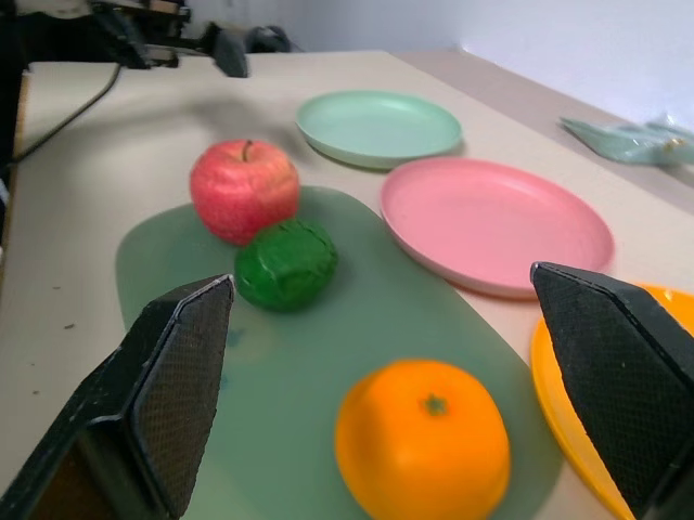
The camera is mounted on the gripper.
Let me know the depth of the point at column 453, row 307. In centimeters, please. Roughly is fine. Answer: about 30cm
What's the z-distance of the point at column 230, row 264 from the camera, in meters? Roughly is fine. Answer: about 0.31m
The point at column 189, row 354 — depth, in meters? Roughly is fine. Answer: about 0.07m
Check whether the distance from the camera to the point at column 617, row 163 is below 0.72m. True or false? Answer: true
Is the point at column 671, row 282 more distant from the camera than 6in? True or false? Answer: true
